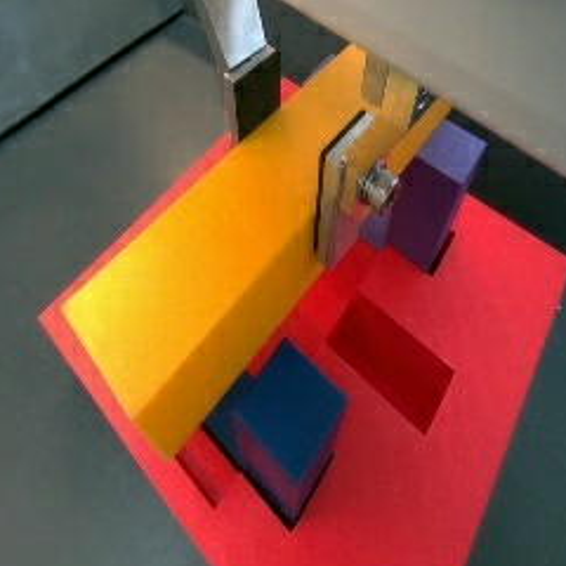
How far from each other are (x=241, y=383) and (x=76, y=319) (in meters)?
0.110

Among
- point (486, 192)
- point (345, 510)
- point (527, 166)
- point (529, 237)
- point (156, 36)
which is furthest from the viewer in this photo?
point (156, 36)

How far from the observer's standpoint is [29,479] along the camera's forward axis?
0.222m

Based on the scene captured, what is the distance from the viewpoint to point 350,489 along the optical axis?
6.72 inches

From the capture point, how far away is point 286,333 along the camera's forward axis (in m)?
0.215

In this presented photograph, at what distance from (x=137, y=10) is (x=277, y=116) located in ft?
1.255

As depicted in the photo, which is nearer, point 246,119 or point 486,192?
point 246,119

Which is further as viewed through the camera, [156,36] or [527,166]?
[156,36]

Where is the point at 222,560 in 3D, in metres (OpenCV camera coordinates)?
(-0.026, 0.090, 0.158)

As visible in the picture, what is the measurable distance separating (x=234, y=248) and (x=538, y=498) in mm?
225

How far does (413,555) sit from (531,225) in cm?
23.3

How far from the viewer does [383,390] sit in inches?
9.41

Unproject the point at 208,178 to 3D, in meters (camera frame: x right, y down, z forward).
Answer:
(-0.026, -0.027, 0.127)

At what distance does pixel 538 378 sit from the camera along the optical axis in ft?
0.836

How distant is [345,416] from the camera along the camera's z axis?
0.608ft

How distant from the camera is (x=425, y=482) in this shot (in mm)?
172

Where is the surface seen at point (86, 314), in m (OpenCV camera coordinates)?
(-0.056, 0.007, 0.103)

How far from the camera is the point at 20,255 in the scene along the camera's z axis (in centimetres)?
29.4

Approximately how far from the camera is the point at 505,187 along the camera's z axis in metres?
0.295

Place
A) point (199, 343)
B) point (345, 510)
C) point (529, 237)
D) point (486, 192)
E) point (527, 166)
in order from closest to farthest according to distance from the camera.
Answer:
point (199, 343) < point (345, 510) < point (529, 237) < point (527, 166) < point (486, 192)

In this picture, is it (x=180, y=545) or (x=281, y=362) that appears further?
(x=180, y=545)

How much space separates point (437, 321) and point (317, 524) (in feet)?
0.349

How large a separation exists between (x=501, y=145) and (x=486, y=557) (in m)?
0.215
